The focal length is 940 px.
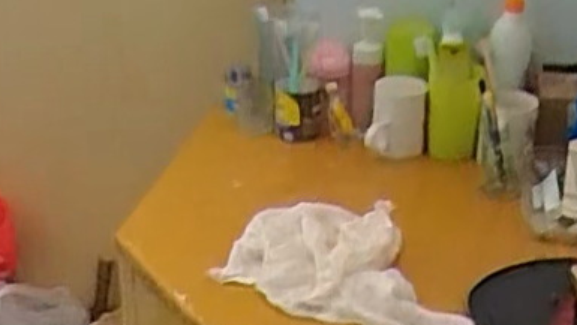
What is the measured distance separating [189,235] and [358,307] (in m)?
0.396

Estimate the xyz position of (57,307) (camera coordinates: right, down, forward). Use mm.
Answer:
(-439, 276, 1784)

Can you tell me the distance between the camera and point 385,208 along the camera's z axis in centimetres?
111.6

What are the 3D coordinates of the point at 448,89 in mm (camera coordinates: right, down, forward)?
(231, -106, 1363)

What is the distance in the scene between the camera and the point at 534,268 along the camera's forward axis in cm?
109.7

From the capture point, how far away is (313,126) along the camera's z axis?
4.468 ft

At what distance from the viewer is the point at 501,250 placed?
4.026 ft

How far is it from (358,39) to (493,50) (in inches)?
7.75

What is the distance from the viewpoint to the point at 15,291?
1792mm

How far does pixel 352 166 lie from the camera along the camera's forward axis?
4.486 feet

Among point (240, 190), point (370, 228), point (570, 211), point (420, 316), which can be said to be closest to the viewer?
point (420, 316)

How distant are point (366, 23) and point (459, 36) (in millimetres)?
135

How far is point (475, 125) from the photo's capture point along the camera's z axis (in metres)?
1.369

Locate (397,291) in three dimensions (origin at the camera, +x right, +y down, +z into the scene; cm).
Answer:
(11.3, 13.4, 97.1)

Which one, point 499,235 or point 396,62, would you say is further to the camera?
point 396,62

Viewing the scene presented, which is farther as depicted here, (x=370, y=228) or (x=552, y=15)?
(x=552, y=15)

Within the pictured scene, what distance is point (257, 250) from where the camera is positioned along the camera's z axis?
1102mm

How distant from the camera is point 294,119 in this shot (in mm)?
1454

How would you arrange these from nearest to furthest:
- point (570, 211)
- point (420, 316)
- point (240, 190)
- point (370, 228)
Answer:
1. point (420, 316)
2. point (370, 228)
3. point (570, 211)
4. point (240, 190)

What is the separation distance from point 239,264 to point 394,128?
1.255 feet

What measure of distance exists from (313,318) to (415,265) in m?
0.296

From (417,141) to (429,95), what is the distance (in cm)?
7.5

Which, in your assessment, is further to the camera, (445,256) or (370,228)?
(445,256)
